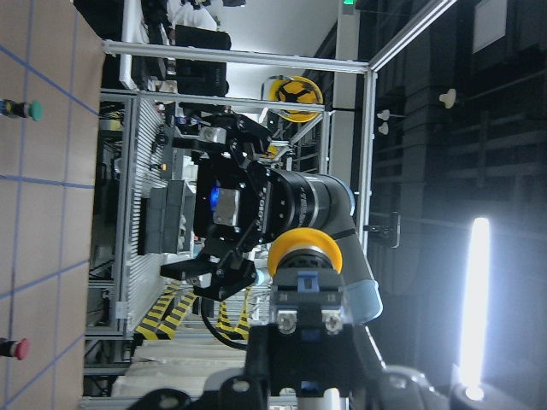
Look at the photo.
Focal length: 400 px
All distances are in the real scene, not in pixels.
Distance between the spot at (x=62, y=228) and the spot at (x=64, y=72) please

0.411 m

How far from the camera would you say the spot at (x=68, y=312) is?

1.141 m

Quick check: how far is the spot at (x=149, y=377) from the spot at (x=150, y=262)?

1.028 m

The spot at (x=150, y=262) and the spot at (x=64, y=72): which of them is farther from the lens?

The spot at (x=150, y=262)

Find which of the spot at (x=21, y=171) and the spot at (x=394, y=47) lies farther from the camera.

The spot at (x=394, y=47)

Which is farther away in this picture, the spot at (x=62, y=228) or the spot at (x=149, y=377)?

The spot at (x=149, y=377)

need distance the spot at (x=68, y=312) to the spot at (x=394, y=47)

1.239 m

